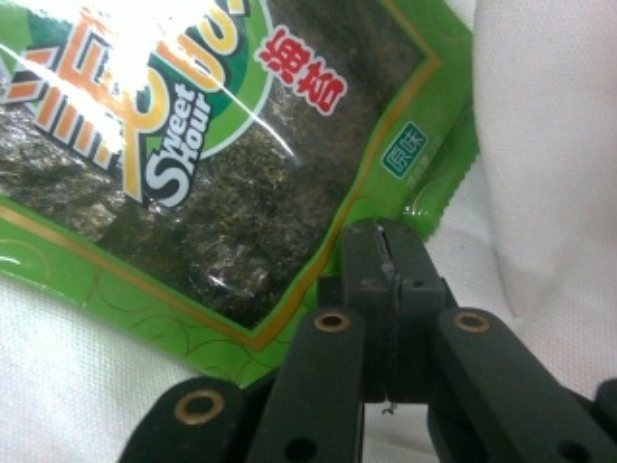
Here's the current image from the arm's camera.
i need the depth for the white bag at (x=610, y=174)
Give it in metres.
Seen from the camera, the white bag at (x=610, y=174) lies at a depth of 0.082m.
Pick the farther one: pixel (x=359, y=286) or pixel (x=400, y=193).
Ranking pixel (x=359, y=286) and pixel (x=400, y=193) by depth, the farther comes out as pixel (x=400, y=193).
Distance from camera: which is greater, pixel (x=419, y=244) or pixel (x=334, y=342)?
Out of pixel (x=419, y=244) and pixel (x=334, y=342), the one further from the camera is pixel (x=419, y=244).
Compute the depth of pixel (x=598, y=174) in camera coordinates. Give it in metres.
From the look of it, pixel (x=598, y=174) is 0.084m from the camera.
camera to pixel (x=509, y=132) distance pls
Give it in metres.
Relative to the camera, pixel (x=509, y=132) sits at a depth of 0.096m.
